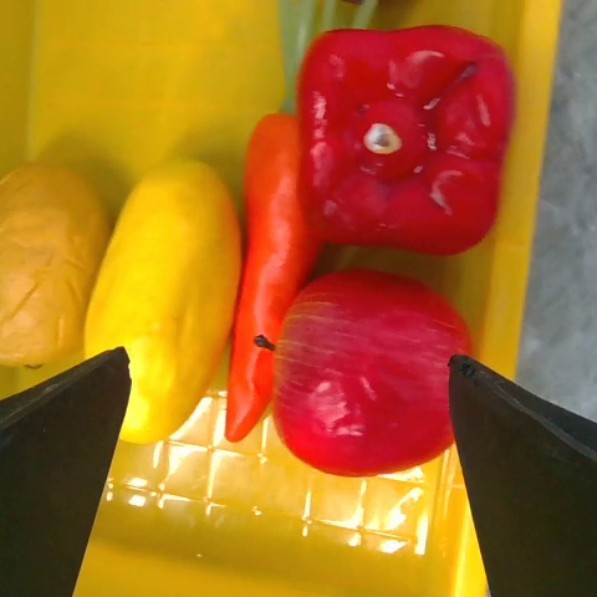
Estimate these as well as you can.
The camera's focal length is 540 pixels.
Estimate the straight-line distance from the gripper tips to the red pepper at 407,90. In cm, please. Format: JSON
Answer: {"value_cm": 8.8}
